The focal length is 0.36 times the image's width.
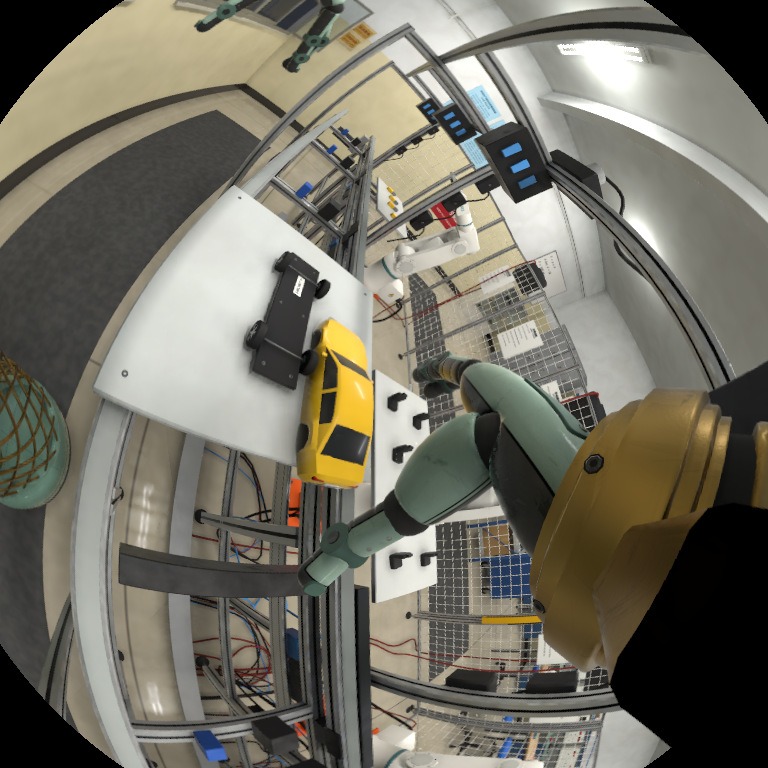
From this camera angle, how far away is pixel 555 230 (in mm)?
3680

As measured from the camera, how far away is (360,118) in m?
2.389

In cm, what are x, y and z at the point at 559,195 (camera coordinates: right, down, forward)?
(277.6, -298.2, 309.4)

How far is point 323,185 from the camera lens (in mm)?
1811

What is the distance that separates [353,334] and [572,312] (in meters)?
6.364

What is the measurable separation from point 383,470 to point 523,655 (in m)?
5.831

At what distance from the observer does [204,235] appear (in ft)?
1.022

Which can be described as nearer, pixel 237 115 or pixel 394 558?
pixel 394 558

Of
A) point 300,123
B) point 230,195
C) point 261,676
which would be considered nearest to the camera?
point 230,195

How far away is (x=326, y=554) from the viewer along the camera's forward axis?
0.088 meters

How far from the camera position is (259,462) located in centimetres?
113.5

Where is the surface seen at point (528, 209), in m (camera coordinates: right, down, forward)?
(2.303, -2.781, 3.434)

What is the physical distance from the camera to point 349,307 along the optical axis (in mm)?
552

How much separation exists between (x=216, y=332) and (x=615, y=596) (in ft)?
1.234

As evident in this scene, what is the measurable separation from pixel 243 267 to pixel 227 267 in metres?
0.029

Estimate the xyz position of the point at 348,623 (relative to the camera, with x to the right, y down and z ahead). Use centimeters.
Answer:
(-5.4, 36.2, 31.1)

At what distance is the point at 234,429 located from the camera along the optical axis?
28.5 centimetres

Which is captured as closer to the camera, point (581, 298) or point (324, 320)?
point (324, 320)

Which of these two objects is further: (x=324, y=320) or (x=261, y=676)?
(x=261, y=676)

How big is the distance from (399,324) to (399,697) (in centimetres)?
319.9

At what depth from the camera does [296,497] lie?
120.7cm

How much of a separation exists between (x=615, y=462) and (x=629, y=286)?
17.929 ft

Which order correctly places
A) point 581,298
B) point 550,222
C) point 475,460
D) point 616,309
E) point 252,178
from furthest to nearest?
point 581,298 → point 616,309 → point 550,222 → point 252,178 → point 475,460
